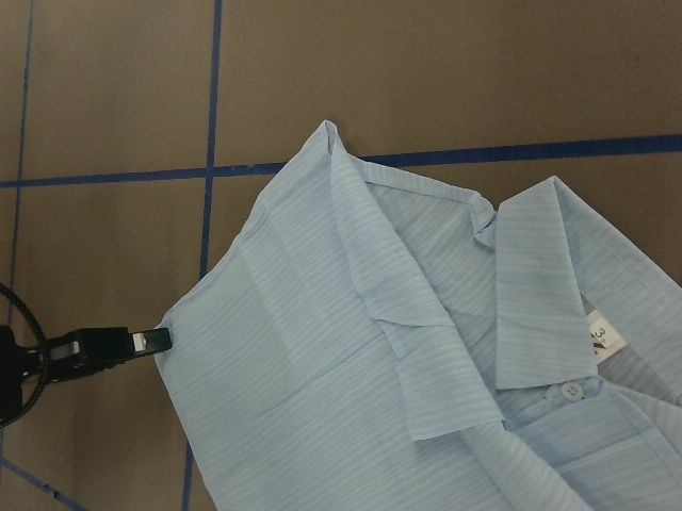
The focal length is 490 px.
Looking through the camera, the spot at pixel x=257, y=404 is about forty-three centimetres away.
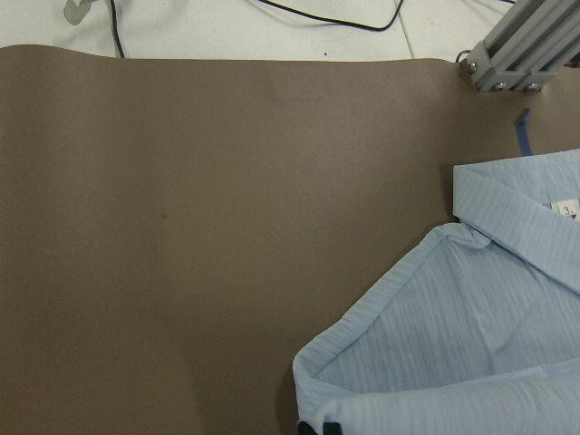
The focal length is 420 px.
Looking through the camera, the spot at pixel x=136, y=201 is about twenty-six centimetres away.
